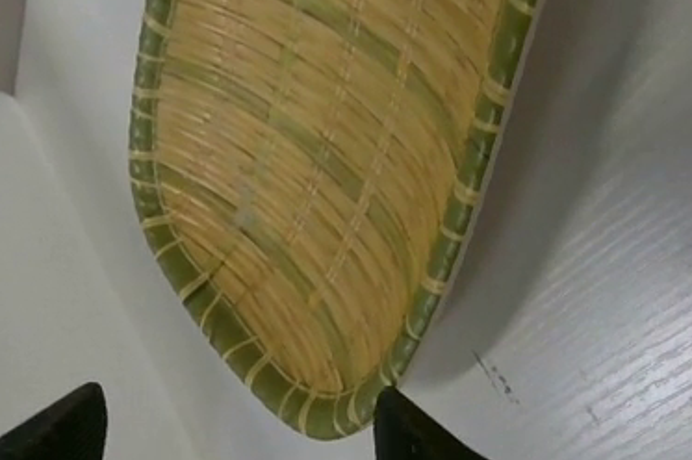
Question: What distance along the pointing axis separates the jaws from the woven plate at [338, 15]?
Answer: 13.1 cm

